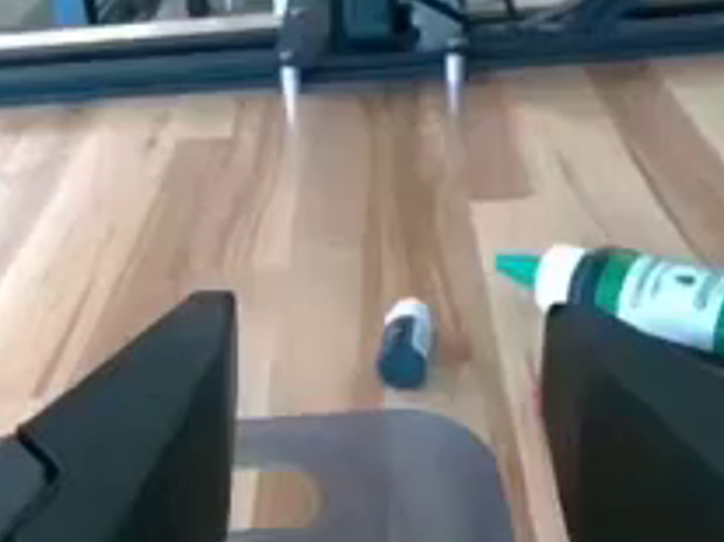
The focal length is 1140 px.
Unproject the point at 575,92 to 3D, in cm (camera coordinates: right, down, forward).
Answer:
(12.5, -10.6, 66.8)

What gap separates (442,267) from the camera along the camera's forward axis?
49.3 cm

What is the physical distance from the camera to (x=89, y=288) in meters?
0.507

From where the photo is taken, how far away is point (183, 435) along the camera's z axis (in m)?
0.077

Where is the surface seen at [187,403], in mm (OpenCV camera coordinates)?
(-12, 9, 81)

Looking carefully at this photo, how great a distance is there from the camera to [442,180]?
57.6 cm

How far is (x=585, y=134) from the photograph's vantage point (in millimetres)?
611

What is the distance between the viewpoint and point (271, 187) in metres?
0.588

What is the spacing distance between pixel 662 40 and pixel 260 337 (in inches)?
16.05

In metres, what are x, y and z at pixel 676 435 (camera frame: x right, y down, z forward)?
(0.022, 0.011, 0.081)

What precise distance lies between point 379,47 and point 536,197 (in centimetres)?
23.8

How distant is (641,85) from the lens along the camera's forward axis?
2.197 feet

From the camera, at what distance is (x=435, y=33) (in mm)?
753

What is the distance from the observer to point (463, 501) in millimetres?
278

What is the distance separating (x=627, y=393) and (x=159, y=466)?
3.7 centimetres

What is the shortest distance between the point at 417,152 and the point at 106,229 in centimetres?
17.1
